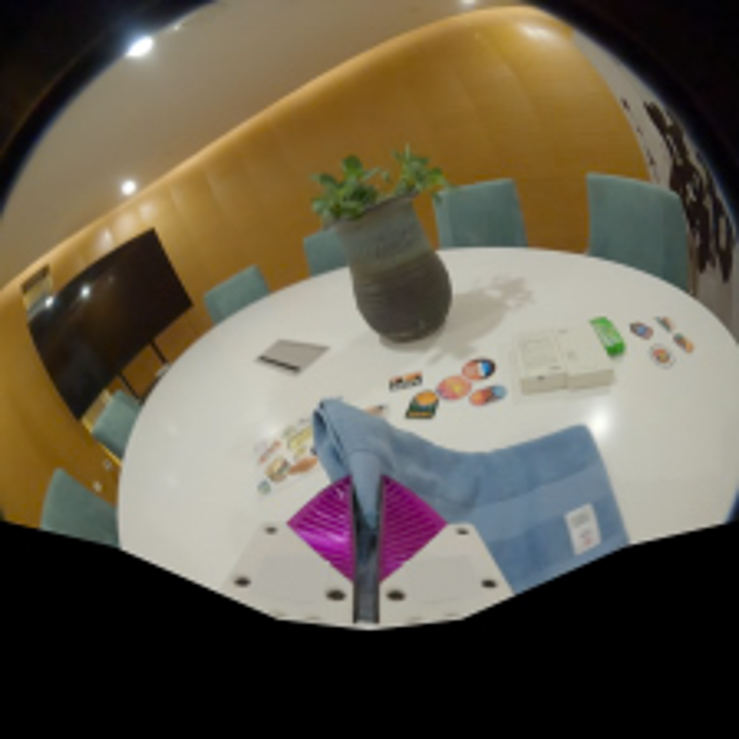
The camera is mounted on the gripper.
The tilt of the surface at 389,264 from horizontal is 81 deg.
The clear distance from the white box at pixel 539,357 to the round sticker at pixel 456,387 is 7.8 cm.
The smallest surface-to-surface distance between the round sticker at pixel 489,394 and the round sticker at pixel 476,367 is 3.0 cm.
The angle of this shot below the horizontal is 31 deg.
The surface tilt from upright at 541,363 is 90 deg.
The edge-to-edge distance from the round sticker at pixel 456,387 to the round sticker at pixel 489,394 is 1.7 cm.
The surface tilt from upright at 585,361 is 89 deg.
